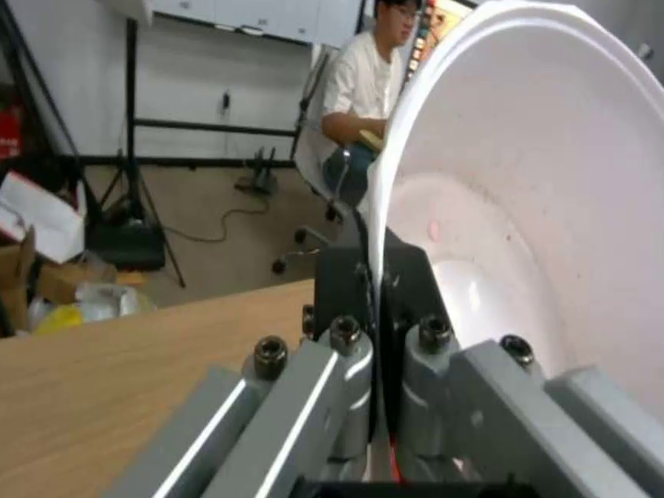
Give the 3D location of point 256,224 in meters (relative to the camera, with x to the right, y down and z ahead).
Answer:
(-0.529, -0.134, 2.599)

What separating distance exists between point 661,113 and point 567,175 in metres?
0.045

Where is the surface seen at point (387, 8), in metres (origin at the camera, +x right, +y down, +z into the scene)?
(0.283, -0.914, 1.849)

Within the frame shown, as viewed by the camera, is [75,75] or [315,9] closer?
[75,75]

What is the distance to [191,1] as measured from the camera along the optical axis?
2.263m

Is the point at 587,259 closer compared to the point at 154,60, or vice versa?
the point at 587,259

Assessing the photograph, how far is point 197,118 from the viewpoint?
2.751 metres

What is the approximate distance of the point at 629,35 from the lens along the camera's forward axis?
13.859 ft

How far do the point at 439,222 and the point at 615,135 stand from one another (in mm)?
97

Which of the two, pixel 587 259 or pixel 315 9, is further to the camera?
pixel 315 9

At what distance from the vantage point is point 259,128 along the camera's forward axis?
2.973m

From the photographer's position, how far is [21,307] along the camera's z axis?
52.60 inches

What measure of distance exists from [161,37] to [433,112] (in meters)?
2.704

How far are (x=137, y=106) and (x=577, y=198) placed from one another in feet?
9.220

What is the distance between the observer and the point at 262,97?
2.951 metres

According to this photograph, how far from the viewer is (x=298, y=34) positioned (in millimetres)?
2754

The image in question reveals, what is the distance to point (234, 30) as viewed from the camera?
247.9 centimetres
